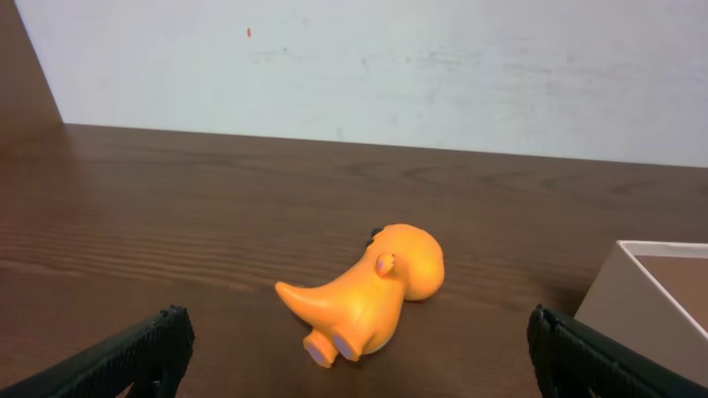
**If the end effector travels 9cm straight along where it's pointed, does it stop short of the orange toy? Reply YES or NO.**
YES

**what sideways move puts the gripper in line with the orange toy (centimetres)? Reply in plain English.**
Seen from the wrist camera, the orange toy is offset from the fingertips by 0.4cm to the left.

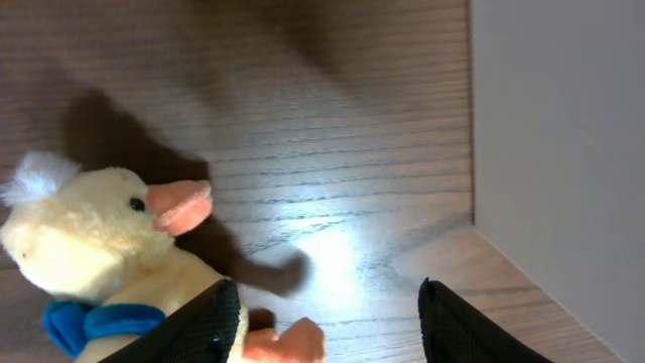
**If the end effector travels 4cm straight along where it's pointed, does it stop short of the yellow duck plush? Reply YES or NO.**
NO

**what sideways move puts the gripper in line with the yellow duck plush (centimetres)? Reply in plain English.**
Seen from the wrist camera, the yellow duck plush is offset from the fingertips by 7.7cm to the left.

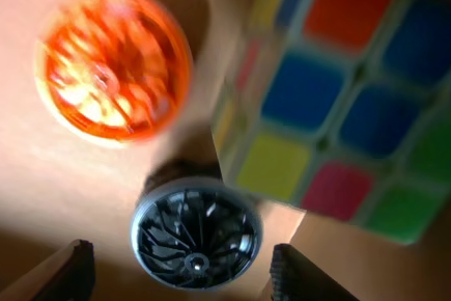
**what sideways move puts the gripper in line with the pastel puzzle cube (centimetres)? Reply in plain English.**
Seen from the wrist camera, the pastel puzzle cube is offset from the fingertips by 4.4cm to the right.

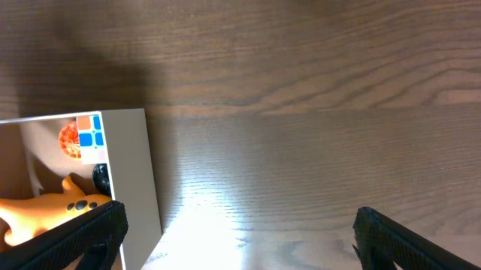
**what sideways move puts the gripper in line with the black ball (centimetres)? Reply in plain English.**
Seen from the wrist camera, the black ball is offset from the fingertips by 17.7cm to the left.

